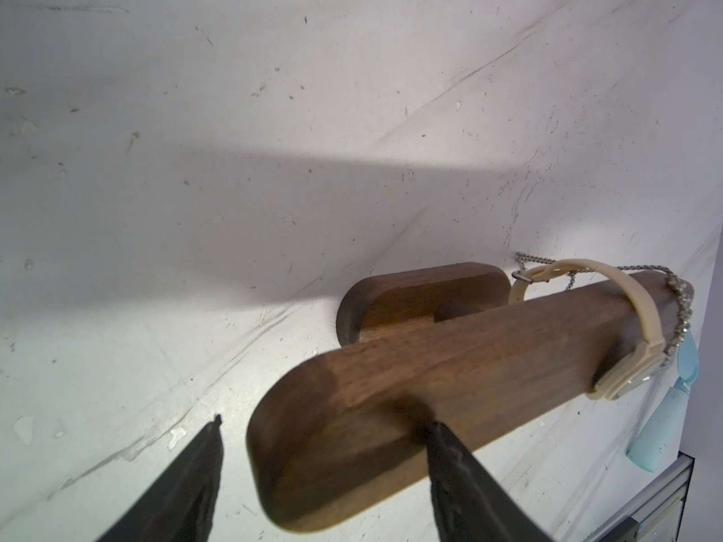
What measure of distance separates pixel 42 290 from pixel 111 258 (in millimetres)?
25

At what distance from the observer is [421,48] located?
175 mm

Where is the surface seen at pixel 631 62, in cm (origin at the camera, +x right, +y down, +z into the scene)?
(23.7, -17.4, 29.5)

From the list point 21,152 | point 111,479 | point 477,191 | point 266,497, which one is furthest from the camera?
point 477,191

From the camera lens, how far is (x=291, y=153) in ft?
0.474

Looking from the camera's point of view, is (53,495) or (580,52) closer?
(53,495)

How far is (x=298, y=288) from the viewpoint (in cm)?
15.7

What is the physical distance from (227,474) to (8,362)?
0.105 metres

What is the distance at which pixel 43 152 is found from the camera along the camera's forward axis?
0.097m

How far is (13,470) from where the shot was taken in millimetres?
105

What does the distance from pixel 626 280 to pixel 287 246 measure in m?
0.158

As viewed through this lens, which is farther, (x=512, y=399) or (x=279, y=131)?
(x=279, y=131)

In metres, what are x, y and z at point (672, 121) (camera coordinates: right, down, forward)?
(0.323, -0.147, 0.355)

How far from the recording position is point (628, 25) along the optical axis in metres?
0.284

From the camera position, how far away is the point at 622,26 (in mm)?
279

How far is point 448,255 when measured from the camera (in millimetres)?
212

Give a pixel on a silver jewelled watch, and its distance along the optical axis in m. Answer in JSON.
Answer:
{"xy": [681, 305], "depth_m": 0.182}

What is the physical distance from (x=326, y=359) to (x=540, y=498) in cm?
37.5
